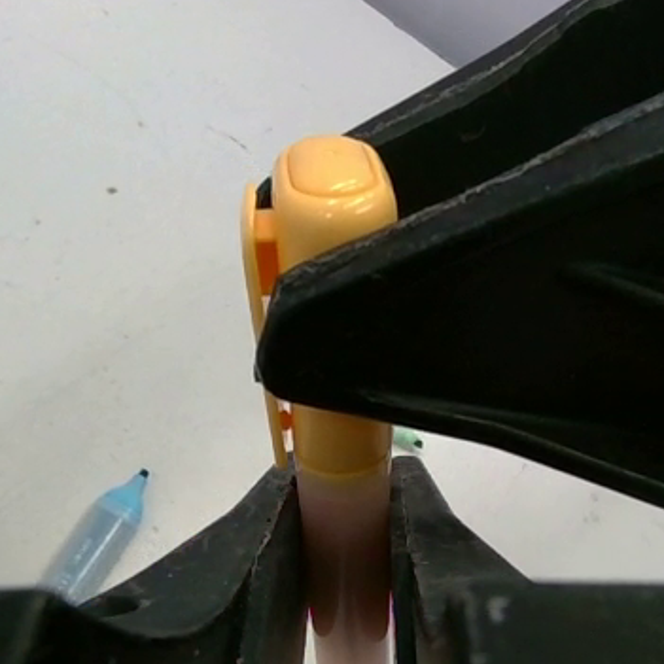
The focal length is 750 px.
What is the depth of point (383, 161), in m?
0.101
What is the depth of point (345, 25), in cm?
69.9
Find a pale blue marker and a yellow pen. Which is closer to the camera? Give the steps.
Pale blue marker: at (104, 530), depth ≈ 35.5 cm
Yellow pen: at (332, 192), depth ≈ 8.6 cm
Depths: 8.6 < 35.5
Closer: yellow pen
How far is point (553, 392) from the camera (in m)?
0.090
